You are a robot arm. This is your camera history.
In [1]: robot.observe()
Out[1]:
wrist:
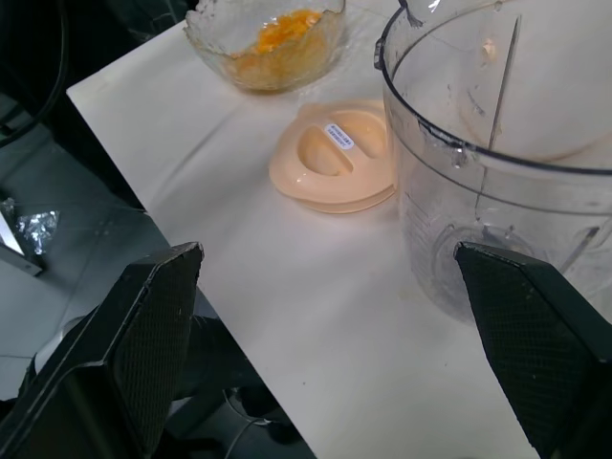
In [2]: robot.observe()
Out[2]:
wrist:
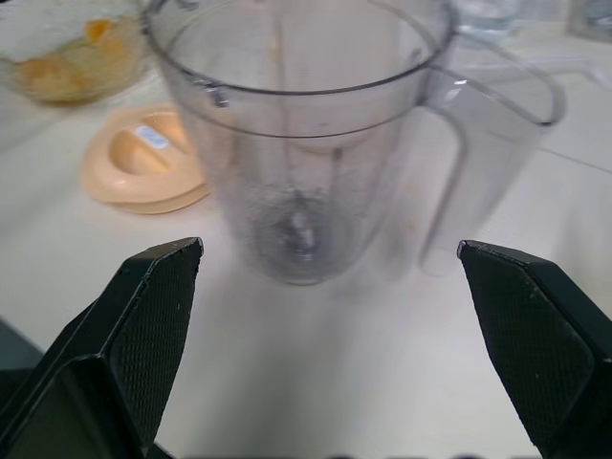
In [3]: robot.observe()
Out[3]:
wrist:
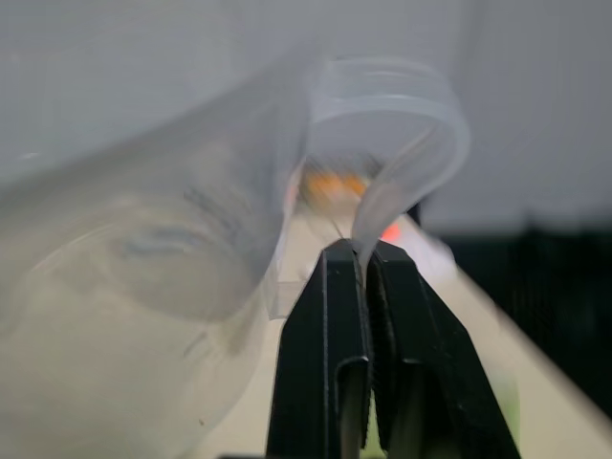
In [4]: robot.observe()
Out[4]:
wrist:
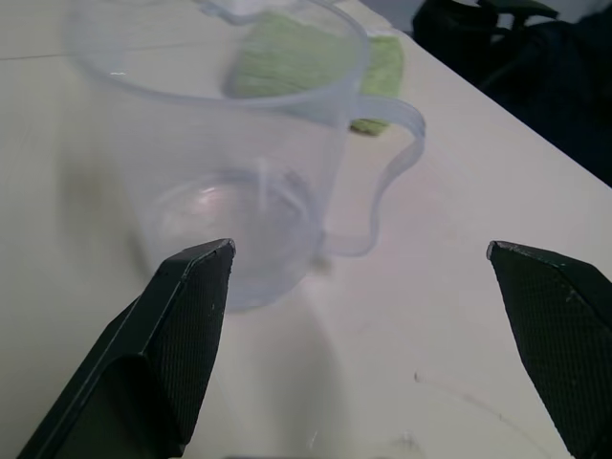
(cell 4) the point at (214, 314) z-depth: 8.5 cm
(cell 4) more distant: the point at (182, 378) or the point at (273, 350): the point at (273, 350)
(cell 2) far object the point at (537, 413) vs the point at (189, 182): the point at (189, 182)
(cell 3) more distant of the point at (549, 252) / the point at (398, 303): the point at (549, 252)
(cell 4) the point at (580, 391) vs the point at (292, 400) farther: the point at (292, 400)
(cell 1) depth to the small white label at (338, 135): 33.5 cm
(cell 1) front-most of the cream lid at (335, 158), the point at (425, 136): the point at (425, 136)
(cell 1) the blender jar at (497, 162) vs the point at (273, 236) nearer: the blender jar at (497, 162)
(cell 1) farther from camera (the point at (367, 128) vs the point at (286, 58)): the point at (286, 58)
